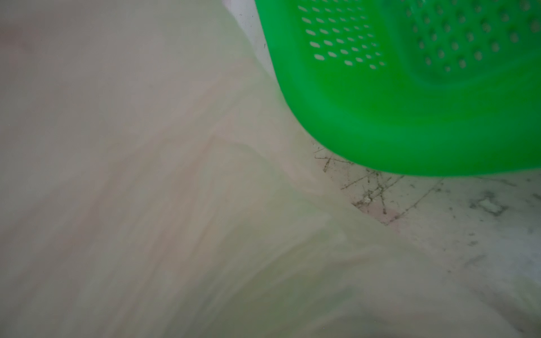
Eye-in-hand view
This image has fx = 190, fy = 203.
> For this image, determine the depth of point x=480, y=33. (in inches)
4.2 in
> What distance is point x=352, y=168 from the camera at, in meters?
0.172 m
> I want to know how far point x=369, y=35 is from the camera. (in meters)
0.131 m
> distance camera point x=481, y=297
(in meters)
0.117 m
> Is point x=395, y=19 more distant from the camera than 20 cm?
no
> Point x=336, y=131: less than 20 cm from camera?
yes
